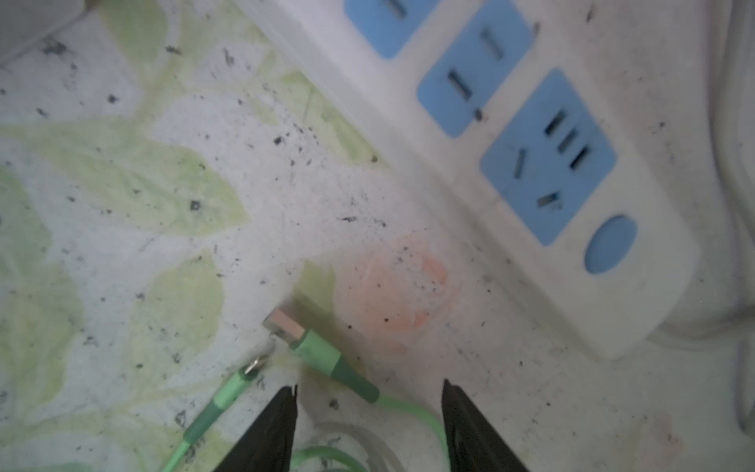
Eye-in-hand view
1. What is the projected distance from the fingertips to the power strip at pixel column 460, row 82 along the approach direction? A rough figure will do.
2 centimeters
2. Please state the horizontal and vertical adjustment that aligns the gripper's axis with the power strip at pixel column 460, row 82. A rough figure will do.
right by 2 centimeters / up by 9 centimeters
